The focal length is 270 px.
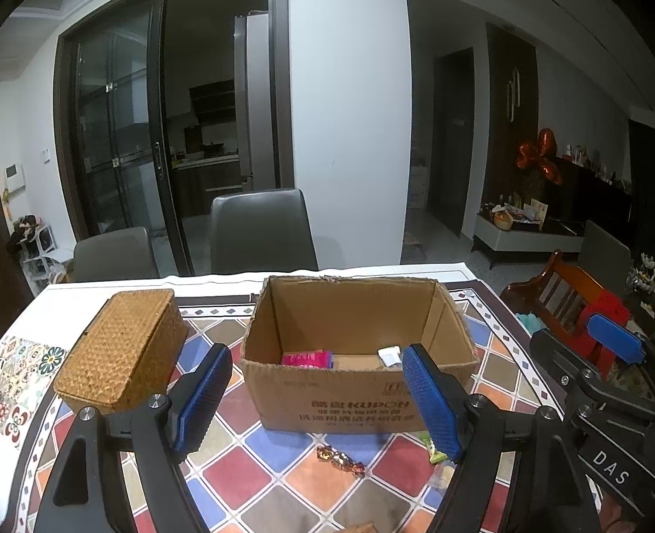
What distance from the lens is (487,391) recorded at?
0.338 meters

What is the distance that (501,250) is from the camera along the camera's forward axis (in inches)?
78.78

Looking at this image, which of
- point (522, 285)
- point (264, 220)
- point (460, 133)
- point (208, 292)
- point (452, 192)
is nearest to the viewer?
point (208, 292)

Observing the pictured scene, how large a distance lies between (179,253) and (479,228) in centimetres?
249.6

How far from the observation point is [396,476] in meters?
0.242

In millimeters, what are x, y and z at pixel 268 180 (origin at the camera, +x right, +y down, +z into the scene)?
(-323, -478, 1417)

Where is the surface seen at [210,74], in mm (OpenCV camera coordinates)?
(-1413, -2418, 2482)

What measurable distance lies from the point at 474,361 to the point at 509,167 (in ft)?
8.536

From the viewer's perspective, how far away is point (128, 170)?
4.029 ft

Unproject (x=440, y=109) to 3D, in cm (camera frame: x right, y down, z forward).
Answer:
(141.6, -195.5, 271.9)

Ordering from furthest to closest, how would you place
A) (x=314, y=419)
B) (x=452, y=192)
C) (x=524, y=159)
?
(x=452, y=192), (x=524, y=159), (x=314, y=419)

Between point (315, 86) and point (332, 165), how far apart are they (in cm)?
41.1

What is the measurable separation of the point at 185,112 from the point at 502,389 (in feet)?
12.721

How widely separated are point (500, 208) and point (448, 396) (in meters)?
2.466

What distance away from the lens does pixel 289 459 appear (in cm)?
26.7

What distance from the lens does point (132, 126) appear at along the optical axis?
1.104 metres

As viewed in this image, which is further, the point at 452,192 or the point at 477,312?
the point at 452,192

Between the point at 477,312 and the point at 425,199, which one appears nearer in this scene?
the point at 477,312

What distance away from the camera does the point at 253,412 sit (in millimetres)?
326

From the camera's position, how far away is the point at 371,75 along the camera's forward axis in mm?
1048

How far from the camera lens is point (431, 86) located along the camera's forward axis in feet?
8.959

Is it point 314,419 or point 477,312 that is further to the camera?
point 477,312

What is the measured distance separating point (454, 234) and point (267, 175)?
2.255 meters
